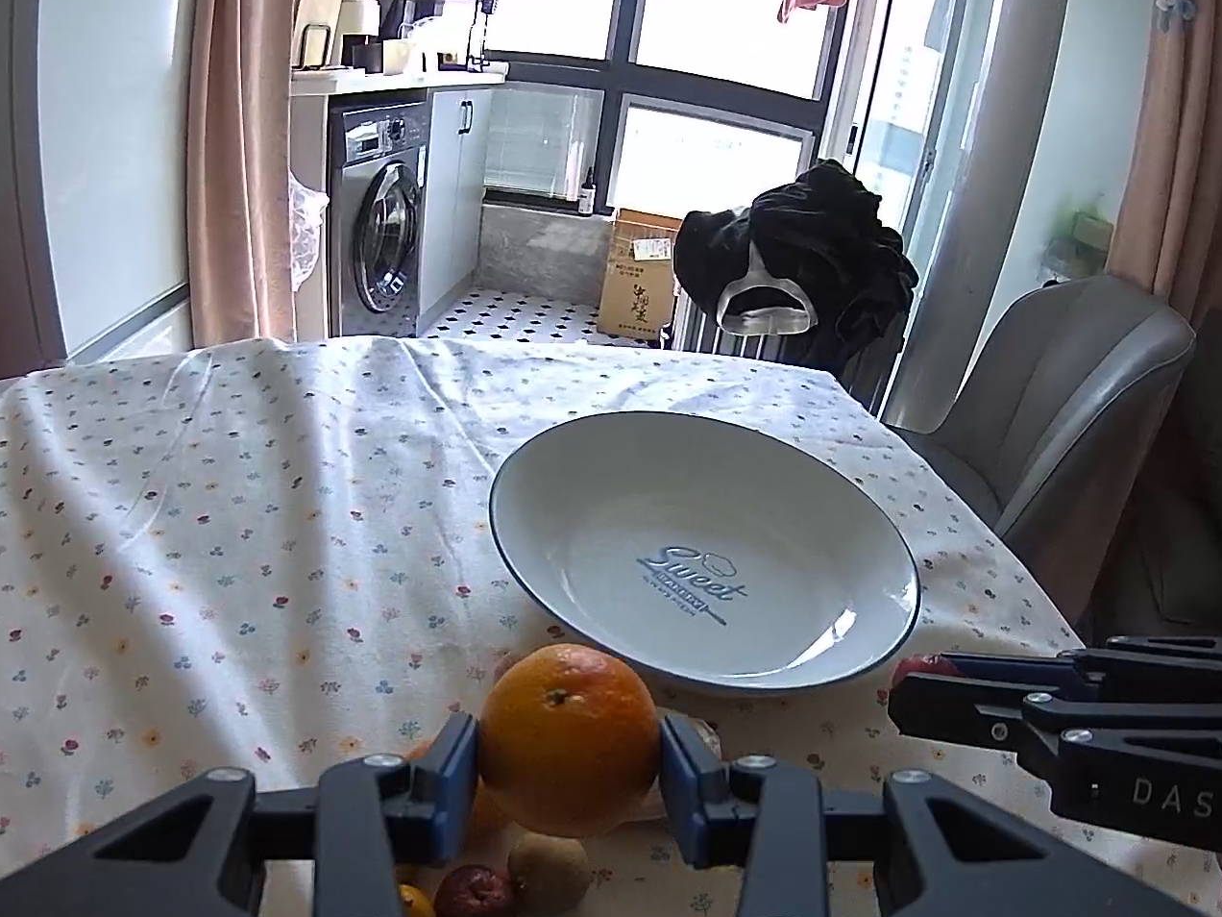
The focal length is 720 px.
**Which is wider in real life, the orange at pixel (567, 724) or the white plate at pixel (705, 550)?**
white plate

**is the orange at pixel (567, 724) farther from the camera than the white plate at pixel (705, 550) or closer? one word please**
closer

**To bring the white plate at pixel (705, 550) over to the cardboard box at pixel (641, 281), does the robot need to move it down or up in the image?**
up

